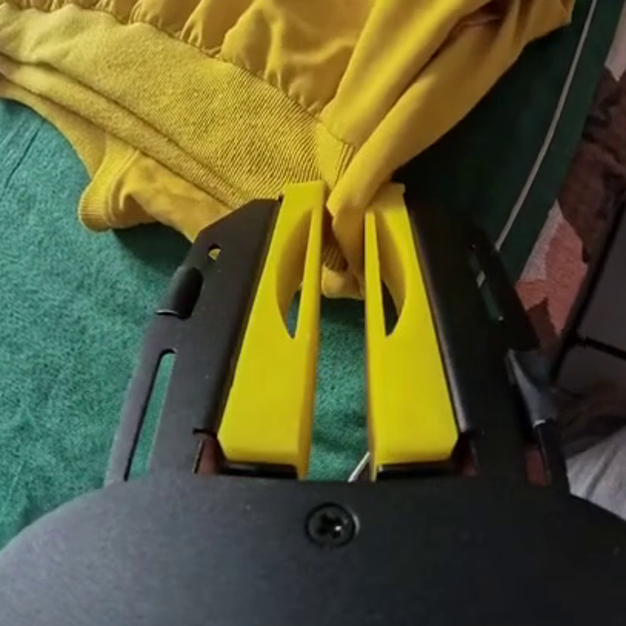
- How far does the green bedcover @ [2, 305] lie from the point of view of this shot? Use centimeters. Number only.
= 27.2
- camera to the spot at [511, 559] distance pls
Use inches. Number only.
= 2.0
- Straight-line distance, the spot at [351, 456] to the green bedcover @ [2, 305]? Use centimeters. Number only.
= 25.7
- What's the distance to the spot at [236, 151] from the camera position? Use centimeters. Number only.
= 19.8
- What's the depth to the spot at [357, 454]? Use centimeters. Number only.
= 20.1
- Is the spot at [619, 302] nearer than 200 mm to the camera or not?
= No.
